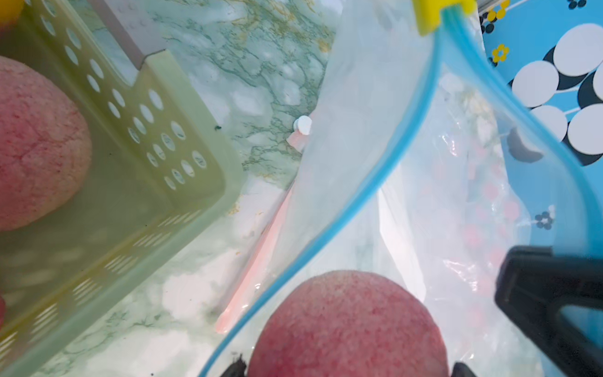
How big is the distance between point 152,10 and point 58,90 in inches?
4.46

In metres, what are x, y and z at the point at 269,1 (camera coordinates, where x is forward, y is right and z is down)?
(0.291, -0.026, -0.156)

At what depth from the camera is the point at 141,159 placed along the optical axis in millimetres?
197

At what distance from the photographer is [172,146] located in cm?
16.3

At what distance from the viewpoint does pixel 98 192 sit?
0.627 ft

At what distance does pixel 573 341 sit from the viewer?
0.222 ft

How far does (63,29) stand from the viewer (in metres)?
0.165

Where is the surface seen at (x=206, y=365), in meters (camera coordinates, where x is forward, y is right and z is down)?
(0.208, -0.060, 0.108)

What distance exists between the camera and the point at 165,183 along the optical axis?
0.634ft

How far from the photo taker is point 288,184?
0.879ft

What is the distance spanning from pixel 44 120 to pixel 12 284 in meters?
0.084

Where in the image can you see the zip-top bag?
(369, 101)

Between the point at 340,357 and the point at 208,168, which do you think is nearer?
the point at 340,357

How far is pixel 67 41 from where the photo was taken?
0.170 metres

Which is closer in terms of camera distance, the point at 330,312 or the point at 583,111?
the point at 330,312

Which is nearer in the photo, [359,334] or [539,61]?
[359,334]

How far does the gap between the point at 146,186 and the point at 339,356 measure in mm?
170

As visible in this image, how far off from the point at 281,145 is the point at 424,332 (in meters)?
0.212
